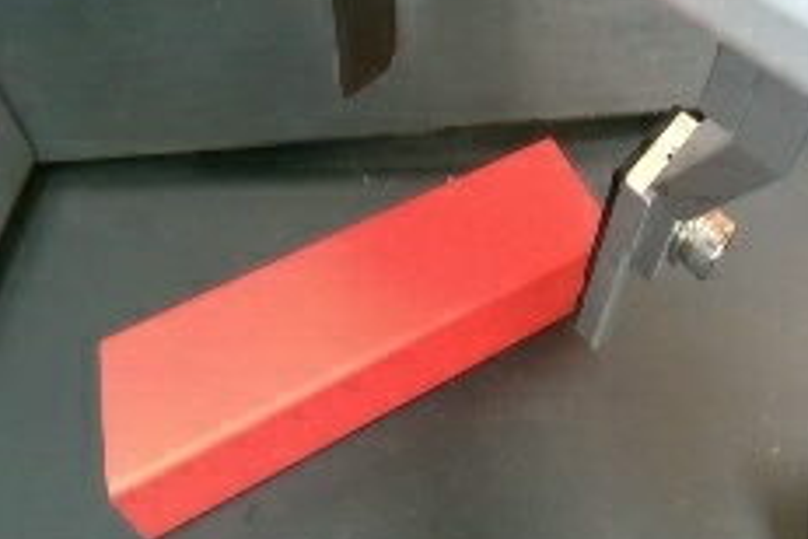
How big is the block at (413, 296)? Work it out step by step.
Real size ~ 14.7 cm
Endpoints: (107, 450), (595, 206)
Apparent size = sqrt((595 - 107)**2 + (450 - 206)**2) = 546 px
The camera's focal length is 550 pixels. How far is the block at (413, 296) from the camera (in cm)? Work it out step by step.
Distance = focal length * real size / apparent size = 550 * 14.7 / 546 = 14.8 cm
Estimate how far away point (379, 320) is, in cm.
15.5
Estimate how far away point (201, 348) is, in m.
0.151
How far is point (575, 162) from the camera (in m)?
0.221
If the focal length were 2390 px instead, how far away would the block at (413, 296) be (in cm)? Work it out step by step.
Distance = focal length * real size / apparent size = 2390 * 14.7 / 546 = 64.3 cm
